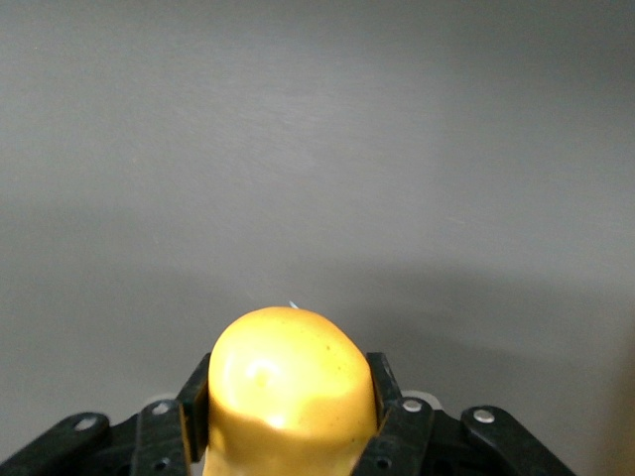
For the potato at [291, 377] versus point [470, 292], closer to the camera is the potato at [291, 377].
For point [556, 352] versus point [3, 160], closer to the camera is point [556, 352].
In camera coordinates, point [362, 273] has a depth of 27 centimetres.
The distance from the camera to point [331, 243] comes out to 27 centimetres.
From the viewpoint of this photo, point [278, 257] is 28 centimetres away.
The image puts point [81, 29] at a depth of 28 centimetres.
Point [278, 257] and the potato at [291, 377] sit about 15 centimetres from each other.
